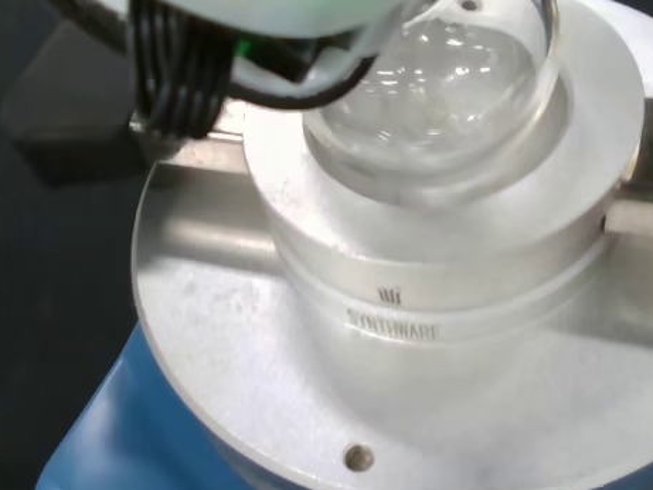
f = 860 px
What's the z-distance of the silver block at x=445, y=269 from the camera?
I'd say 15.6 cm.

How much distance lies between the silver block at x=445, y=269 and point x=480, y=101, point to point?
roughly 3.1 cm

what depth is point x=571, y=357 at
About 16.6 cm from the camera.

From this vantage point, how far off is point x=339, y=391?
Point x=339, y=391 sits about 17.0 cm away.

